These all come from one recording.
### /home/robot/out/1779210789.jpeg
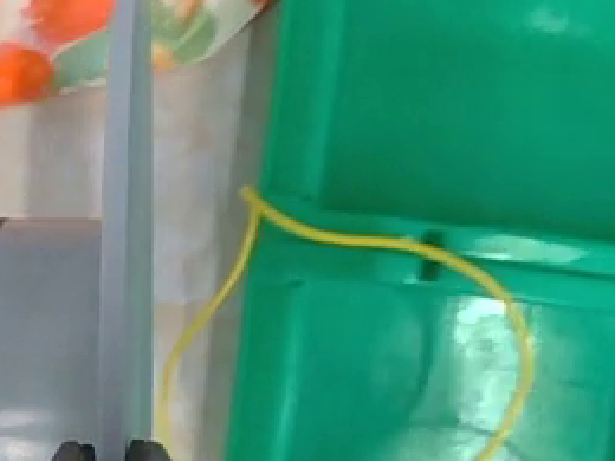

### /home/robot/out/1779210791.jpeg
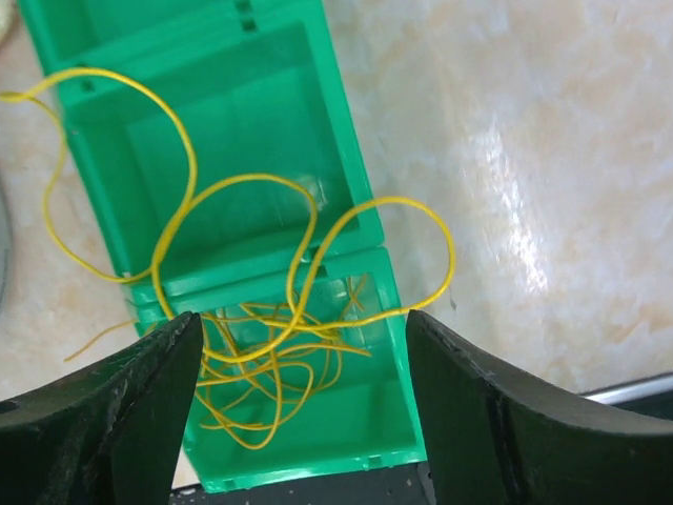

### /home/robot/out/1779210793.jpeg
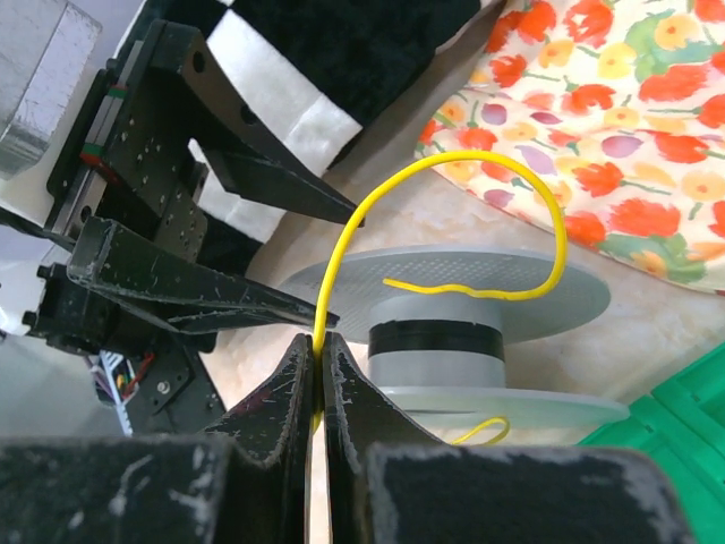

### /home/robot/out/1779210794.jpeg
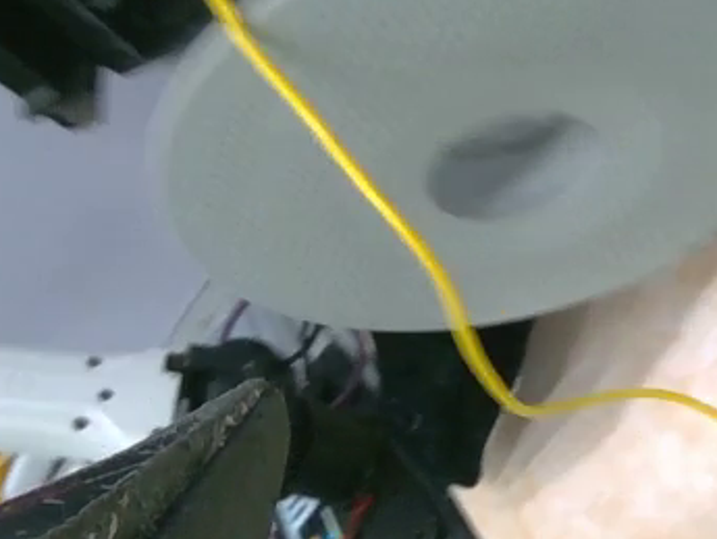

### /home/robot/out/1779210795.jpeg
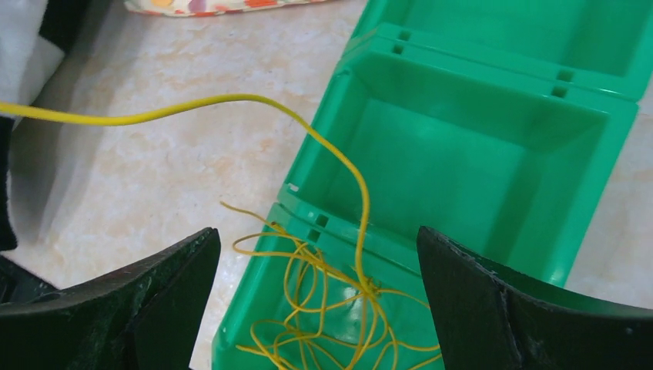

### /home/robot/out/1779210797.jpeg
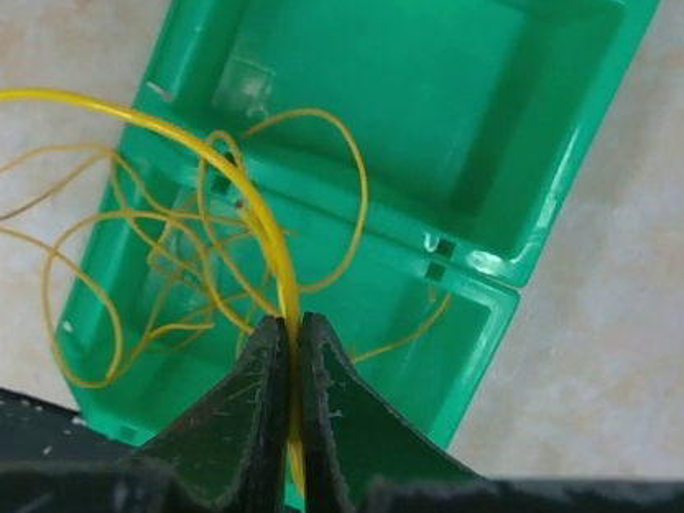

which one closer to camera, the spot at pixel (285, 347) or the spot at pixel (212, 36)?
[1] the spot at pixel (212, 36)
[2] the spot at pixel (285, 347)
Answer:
2
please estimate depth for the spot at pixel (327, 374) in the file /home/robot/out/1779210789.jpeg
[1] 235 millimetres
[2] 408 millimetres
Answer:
2
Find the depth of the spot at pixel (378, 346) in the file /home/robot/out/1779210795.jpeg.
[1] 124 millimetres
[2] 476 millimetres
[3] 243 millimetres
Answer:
3
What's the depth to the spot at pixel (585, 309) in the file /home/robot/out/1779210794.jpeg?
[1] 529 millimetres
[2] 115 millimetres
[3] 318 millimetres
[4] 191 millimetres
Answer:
1
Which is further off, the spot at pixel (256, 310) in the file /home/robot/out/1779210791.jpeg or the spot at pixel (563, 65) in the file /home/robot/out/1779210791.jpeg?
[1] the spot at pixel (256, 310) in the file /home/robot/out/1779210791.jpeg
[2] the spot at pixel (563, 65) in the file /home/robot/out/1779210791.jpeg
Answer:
1
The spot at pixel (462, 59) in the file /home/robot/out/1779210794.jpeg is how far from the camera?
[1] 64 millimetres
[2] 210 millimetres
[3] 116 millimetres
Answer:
2
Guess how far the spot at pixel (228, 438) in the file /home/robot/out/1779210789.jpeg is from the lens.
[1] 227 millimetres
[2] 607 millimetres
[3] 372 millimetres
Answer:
3
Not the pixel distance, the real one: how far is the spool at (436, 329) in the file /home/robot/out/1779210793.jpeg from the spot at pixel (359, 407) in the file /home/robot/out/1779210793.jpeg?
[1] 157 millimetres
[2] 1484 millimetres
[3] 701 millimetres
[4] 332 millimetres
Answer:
1
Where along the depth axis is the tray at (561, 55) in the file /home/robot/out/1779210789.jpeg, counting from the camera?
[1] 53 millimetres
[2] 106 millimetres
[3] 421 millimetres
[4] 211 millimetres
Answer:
3
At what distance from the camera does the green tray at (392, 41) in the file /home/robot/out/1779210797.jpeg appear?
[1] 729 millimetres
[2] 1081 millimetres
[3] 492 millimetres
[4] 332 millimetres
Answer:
4
